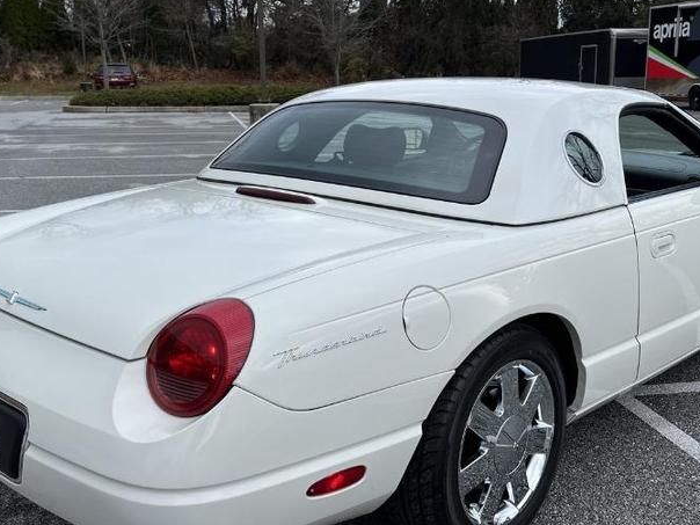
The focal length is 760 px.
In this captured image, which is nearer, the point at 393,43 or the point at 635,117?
the point at 635,117

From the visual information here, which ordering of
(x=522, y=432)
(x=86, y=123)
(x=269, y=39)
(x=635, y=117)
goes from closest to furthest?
(x=522, y=432), (x=635, y=117), (x=86, y=123), (x=269, y=39)

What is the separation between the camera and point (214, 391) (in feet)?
5.78

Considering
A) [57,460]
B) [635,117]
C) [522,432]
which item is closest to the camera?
[57,460]

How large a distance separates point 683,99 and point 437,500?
24.8 metres

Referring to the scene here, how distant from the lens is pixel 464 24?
41753mm

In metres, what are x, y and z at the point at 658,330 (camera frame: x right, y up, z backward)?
(1.20, -0.26, -2.96)

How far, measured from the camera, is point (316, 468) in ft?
6.21

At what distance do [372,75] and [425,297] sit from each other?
39.7m

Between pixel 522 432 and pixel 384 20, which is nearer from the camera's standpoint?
pixel 522 432

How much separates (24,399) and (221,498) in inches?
23.5

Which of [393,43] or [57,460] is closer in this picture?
[57,460]

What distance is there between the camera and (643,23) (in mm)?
41389

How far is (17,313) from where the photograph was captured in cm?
215

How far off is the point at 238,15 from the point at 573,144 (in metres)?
45.0

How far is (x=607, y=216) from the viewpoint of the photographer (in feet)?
8.88

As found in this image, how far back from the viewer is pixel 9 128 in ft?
61.3

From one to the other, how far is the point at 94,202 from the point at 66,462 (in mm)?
1435

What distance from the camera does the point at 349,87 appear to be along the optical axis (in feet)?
11.7

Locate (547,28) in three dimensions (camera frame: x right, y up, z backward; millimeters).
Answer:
(11033, 13067, -41791)

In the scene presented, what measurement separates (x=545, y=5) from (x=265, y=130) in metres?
42.8

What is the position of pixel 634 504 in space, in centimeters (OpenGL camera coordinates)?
(99, -84, -268)

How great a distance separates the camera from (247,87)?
92.7 feet
